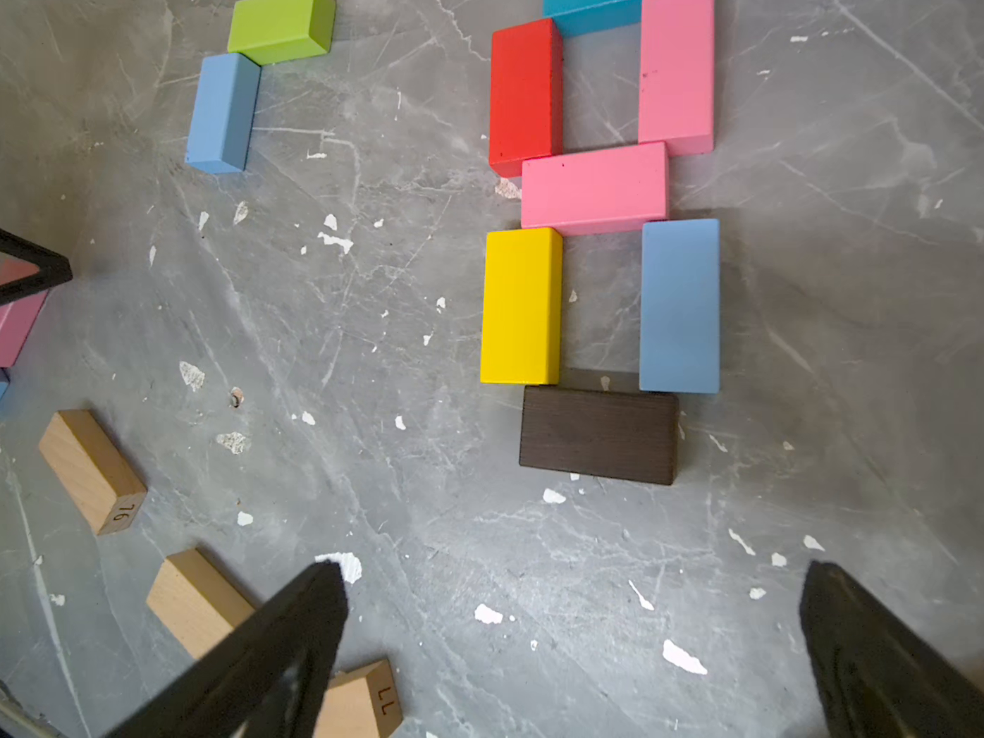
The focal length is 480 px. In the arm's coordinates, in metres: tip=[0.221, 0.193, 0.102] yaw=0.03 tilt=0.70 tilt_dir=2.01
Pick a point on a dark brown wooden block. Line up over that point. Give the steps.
Dark brown wooden block: pixel (599, 435)
Spot straight below the gripper: (642, 502)
Offset right in the picture: about -0.013 m
Offset up in the picture: about 0.023 m
Picture right, in the arm's axes = (cos(yaw), sin(yaw)) = (cos(0.03), sin(0.03)) = (1.000, 0.030)
Picture up, in the arm's axes = (-sin(yaw), cos(yaw)) = (-0.030, 1.000)
Move = offset right * picture right + offset up * picture up = -0.013 * (1.000, 0.030) + 0.023 * (-0.030, 1.000) = (-0.014, 0.023) m
New position = tip + move = (0.221, 0.193) + (-0.014, 0.023) = (0.207, 0.216) m
Length of the move = sqrt((-0.014)^2 + 0.023^2) = 0.027 m
Lined up to begin with (within 0.02 m)? 0.027 >= 0.02, so no
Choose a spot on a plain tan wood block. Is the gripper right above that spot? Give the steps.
Plain tan wood block: pixel (91, 466)
Spot straight below the gripper: (642, 502)
Offset right in the picture: about -0.294 m
Offset up in the picture: about 0.000 m
Picture right, in the arm's axes = (cos(yaw), sin(yaw)) = (cos(0.03), sin(0.03)) = (1.000, 0.030)
Picture up, in the arm's axes = (-sin(yaw), cos(yaw)) = (-0.030, 1.000)
Move = offset right * picture right + offset up * picture up = -0.294 * (1.000, 0.030) + 0.000 * (-0.030, 1.000) = (-0.294, -0.009) m
New position = tip + move = (0.221, 0.193) + (-0.294, -0.009) = (-0.073, 0.184) m
Length of the move = sqrt((-0.294)^2 + (-0.009)^2) = 0.294 m
Lined up (within 0.02 m)? 0.294 >= 0.02, so no
